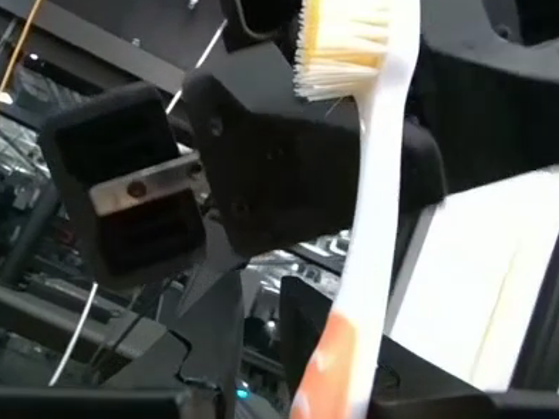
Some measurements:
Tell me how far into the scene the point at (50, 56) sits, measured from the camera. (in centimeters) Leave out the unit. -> 293.0
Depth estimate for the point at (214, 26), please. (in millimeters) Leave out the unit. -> 3240
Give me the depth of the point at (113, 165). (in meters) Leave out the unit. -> 0.142
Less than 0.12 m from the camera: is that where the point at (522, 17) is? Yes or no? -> no
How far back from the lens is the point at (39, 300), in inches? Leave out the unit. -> 33.3
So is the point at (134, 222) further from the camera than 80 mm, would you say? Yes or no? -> yes
